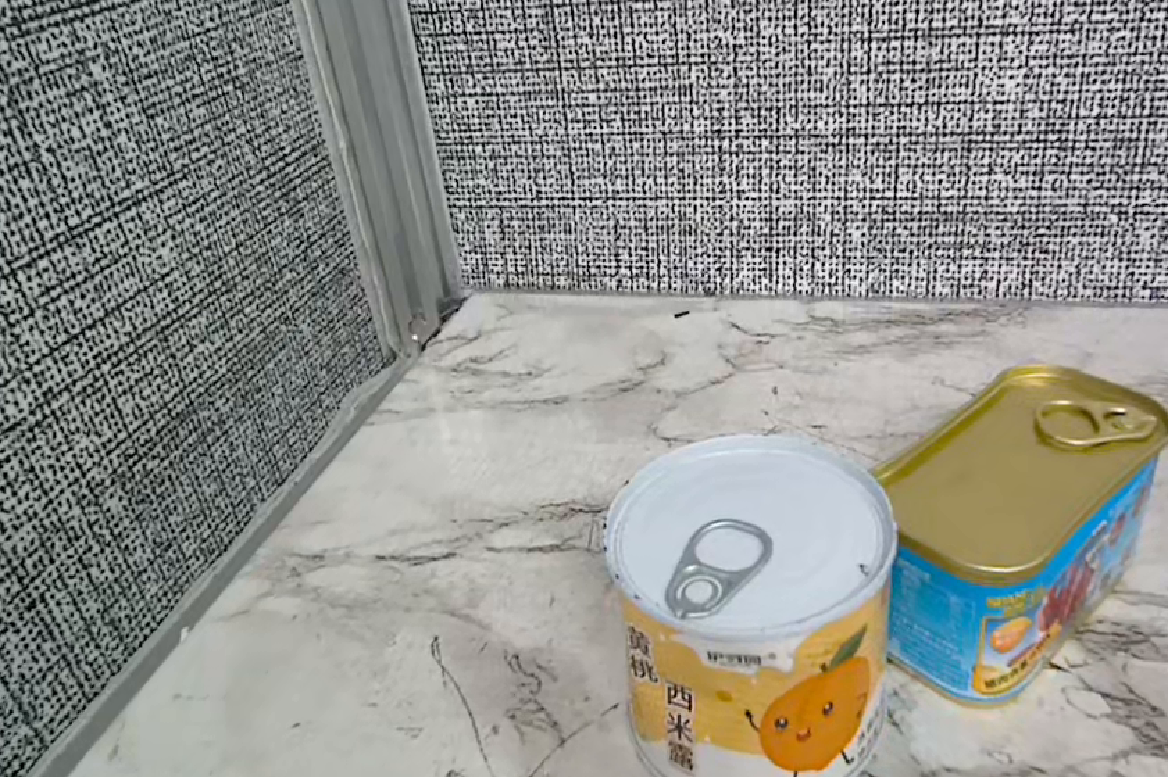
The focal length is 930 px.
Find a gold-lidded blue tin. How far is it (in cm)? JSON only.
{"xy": [1025, 534], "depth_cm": 24.3}
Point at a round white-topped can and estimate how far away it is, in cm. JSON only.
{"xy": [747, 632], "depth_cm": 20.7}
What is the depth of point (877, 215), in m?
0.49
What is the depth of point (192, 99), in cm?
41.7
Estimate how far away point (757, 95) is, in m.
0.47
